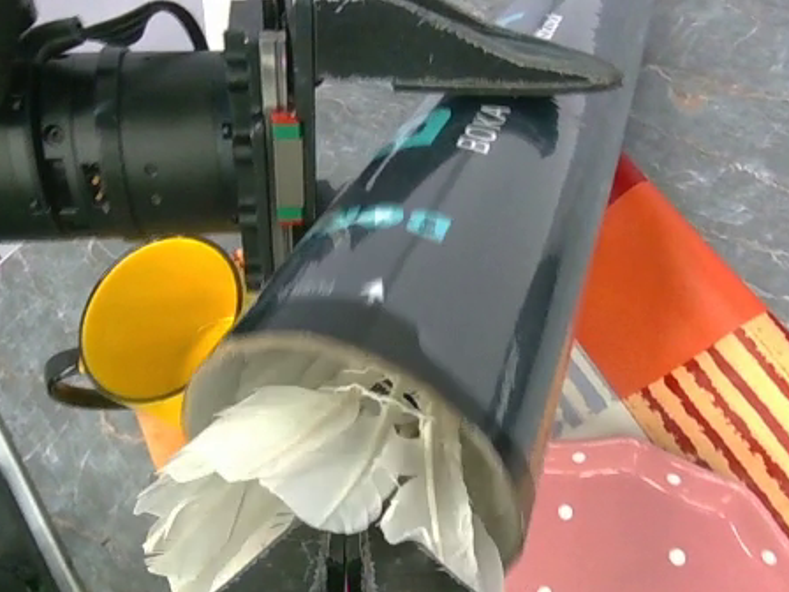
Suppose the image were accidentally flipped top-to-bottom. On which side of centre would the pink plate seen at (636,527) then be, left or right? Format: JSON

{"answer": "right"}

If the pink plate seen at (636,527) were pushed sideways toward the image's middle, would it go right or left? Format: JSON

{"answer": "left"}

